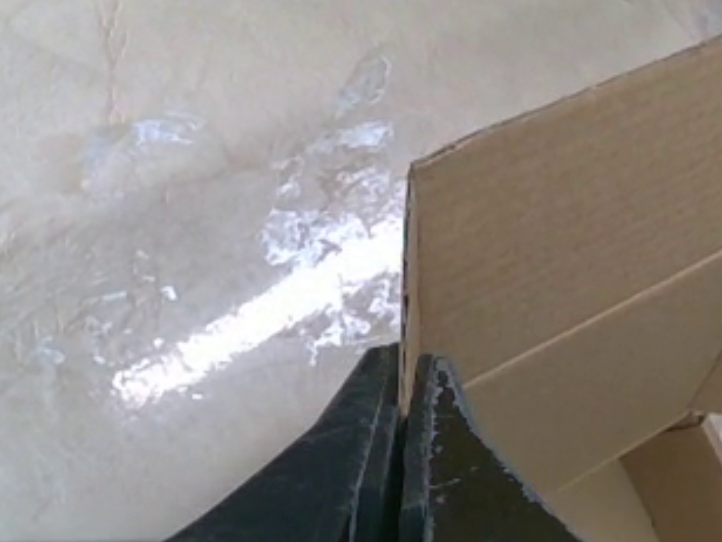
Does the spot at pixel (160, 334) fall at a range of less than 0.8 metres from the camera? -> yes
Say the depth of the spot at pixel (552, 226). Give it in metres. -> 0.146 metres
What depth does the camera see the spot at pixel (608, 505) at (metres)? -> 0.319 metres
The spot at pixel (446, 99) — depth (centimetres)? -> 35.1 centimetres
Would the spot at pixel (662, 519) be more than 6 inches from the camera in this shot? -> yes
